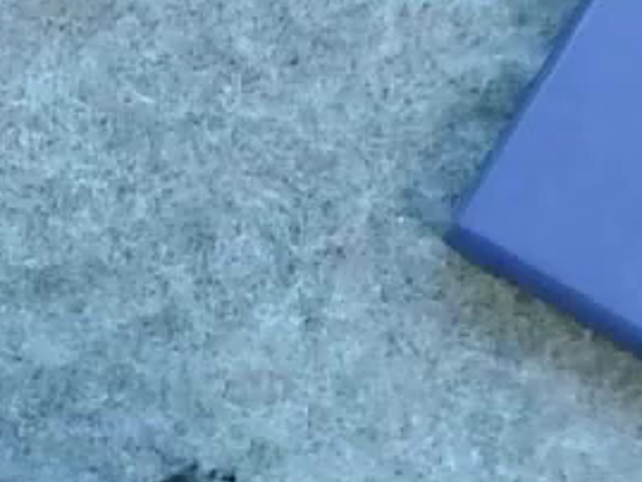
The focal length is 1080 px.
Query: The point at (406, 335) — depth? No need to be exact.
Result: 131 millimetres
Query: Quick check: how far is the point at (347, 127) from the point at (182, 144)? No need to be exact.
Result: 20 millimetres
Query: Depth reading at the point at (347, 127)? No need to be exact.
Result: 135 millimetres
